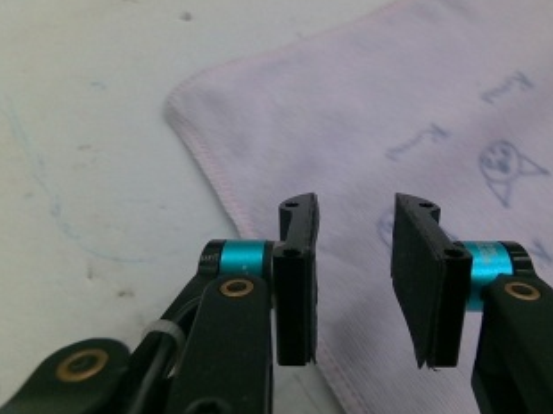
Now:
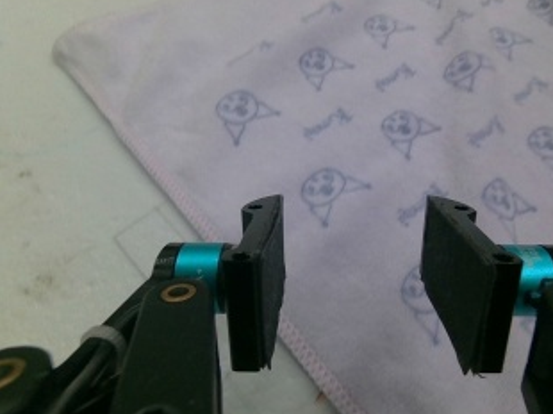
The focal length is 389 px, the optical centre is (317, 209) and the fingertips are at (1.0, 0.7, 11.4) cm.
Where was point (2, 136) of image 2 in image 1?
[100, 227]
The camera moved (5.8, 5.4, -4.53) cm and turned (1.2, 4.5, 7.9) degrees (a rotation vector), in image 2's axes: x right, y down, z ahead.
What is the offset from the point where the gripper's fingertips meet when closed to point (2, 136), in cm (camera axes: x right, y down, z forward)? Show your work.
Match in image 1: (100, 227)
Lens distortion: small
Without the rotation = (100, 227) rotated by (-1.2, -4.5, -7.9) degrees = (63, 270)
Shift in y = 270 - 136 = 134 px
Pixels from centre = 270 - 209 = 61 px
Depth = (focal length · move down - pixels from centre · move ahead) / shift = (389 · 5.4 - 61 · (-4.53)) / 134 = (2100.6 - (-276.33)) / 134 = 2376.93 / 134 = 17.7 cm
Right of the camera ≈ -14.5 cm
Down from the camera ≈ -3.4 cm
From the fingertips = (right, down, depth) - fingertips = (-14.5, -3.4, 17.7) - (1.0, 0.7, 11.4) = (-15.5, -4.1, 6.3) cm
Would closing now pinch that exact spot? no
